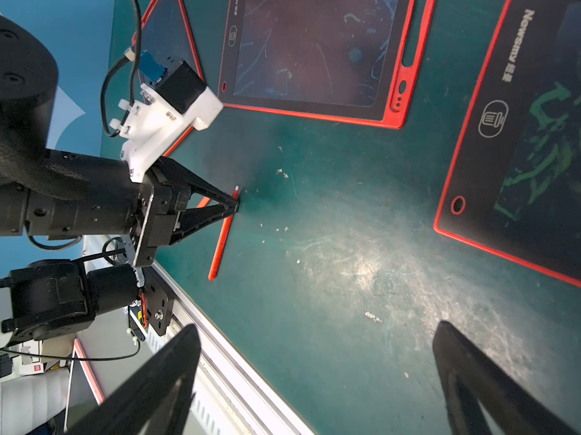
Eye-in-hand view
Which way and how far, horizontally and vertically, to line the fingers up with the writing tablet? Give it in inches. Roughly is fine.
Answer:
left: 0, up: 4
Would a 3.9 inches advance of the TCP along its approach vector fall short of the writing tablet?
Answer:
Yes.
